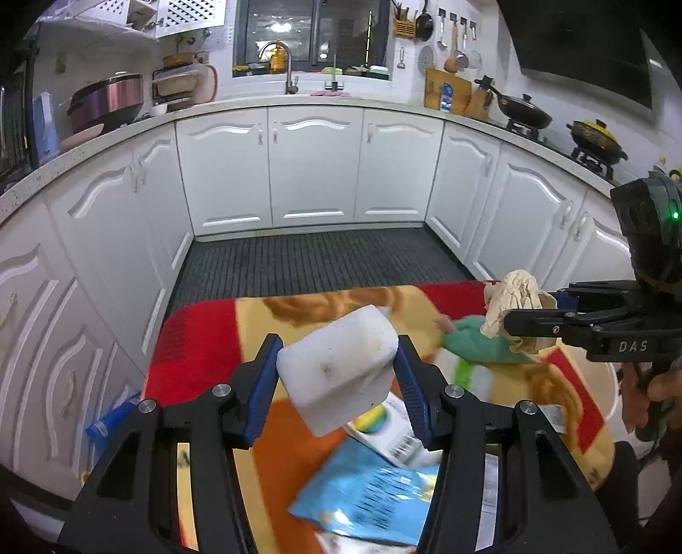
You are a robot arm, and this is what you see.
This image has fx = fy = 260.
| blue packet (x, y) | (x=366, y=489) |
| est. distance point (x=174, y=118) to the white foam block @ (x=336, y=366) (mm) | 1302 |
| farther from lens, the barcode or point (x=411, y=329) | point (x=411, y=329) |
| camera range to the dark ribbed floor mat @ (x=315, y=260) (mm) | 1288 |
